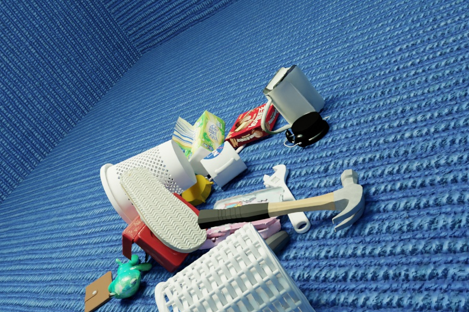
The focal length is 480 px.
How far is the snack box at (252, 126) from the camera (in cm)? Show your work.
Opposite edges: (225, 137), (279, 114)
Actual size across the view ≈ 17.4 cm
Size in pixels = sqrt((279 - 225)^2 + (137 - 114)^2) = 59 px
Depth = focal length * actual size / size in pixels = 480 * 17.4 / 59 = 141.6 cm
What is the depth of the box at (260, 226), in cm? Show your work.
Opposite edges: (199, 248), (282, 189)
Actual size across the view ≈ 22.5 cm
Size in pixels = sqrt((282 - 199)^2 + (248 - 189)^2) = 102 px
Depth = focal length * actual size / size in pixels = 480 * 22.5 / 102 = 105.9 cm
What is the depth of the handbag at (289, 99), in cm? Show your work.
Opposite edges: (261, 128), (321, 96)
Actual size across the view ≈ 17.7 cm
Size in pixels = sqrt((321 - 261)^2 + (128 - 96)^2) = 68 px
Depth = focal length * actual size / size in pixels = 480 * 17.7 / 68 = 124.9 cm
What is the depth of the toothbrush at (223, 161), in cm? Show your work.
Opposite edges: (208, 174), (237, 152)
Actual size across the view ≈ 10.4 cm
Size in pixels = sqrt((237 - 208)^2 + (174 - 152)^2) = 36 px
Depth = focal length * actual size / size in pixels = 480 * 10.4 / 36 = 138.7 cm
